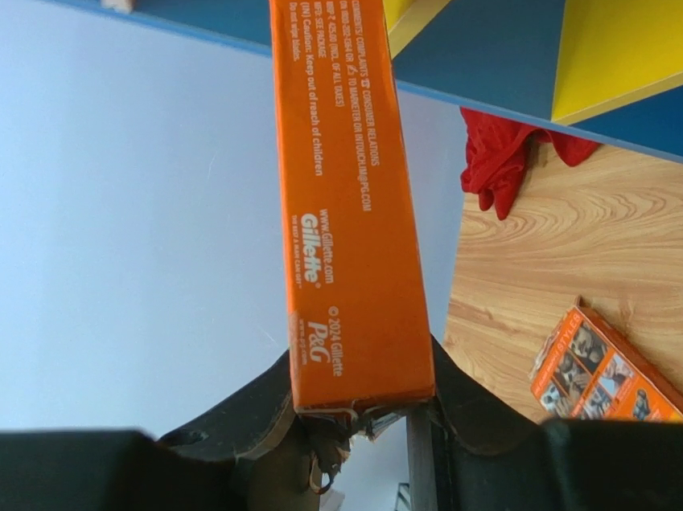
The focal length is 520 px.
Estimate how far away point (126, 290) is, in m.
0.673
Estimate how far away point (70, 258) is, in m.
0.649
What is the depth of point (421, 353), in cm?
9.3
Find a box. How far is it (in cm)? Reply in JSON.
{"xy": [347, 195], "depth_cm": 10.0}
